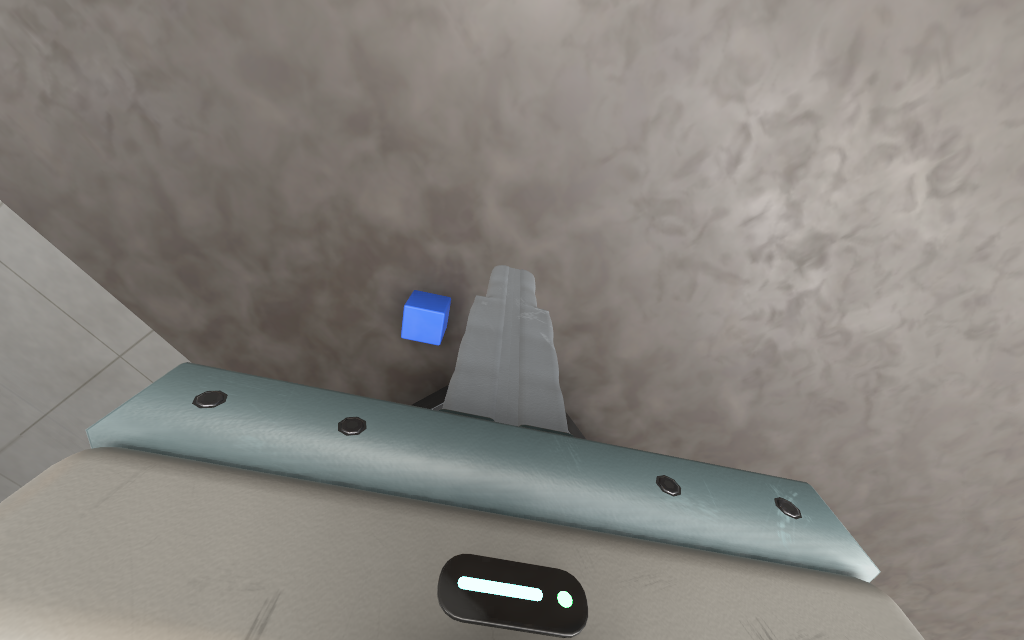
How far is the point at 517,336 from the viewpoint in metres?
0.138

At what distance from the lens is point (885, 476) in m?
0.494

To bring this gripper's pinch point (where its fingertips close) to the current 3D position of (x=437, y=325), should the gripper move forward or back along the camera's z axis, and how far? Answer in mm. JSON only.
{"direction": "forward", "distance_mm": 164}

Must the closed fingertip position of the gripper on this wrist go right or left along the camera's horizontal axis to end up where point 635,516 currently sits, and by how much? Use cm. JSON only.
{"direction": "right", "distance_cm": 2.2}

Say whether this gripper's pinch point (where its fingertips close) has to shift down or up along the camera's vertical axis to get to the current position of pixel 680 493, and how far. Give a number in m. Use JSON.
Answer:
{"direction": "down", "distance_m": 0.048}

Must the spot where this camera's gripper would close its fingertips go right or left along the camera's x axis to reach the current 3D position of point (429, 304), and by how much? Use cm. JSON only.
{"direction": "left", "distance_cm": 7.6}

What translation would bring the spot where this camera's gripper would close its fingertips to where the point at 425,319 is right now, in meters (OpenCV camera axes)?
(-0.079, 0.015, 0.162)

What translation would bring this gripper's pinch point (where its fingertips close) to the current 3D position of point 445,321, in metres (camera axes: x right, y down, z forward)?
(-0.063, 0.017, 0.179)

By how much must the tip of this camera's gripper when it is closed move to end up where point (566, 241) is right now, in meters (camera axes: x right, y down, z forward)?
(0.052, -0.057, 0.163)

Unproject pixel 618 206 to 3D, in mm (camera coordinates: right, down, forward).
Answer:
(95, -101, 355)

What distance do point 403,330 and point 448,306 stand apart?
0.048 metres

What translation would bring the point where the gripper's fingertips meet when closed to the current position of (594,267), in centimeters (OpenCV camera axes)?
(8.0, -3.4, 17.4)

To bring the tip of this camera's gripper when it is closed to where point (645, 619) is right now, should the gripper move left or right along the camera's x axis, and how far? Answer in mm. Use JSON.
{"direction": "right", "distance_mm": 18}

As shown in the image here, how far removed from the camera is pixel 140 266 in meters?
0.394

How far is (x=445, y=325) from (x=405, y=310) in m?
0.046

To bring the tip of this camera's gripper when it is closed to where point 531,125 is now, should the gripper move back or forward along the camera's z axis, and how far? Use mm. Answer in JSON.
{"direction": "forward", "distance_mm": 120}

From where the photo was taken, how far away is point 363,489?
6.2 cm

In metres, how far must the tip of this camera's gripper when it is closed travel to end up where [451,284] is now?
0.196

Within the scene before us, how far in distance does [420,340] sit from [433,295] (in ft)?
0.153

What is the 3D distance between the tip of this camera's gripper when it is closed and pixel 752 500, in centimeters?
14.9
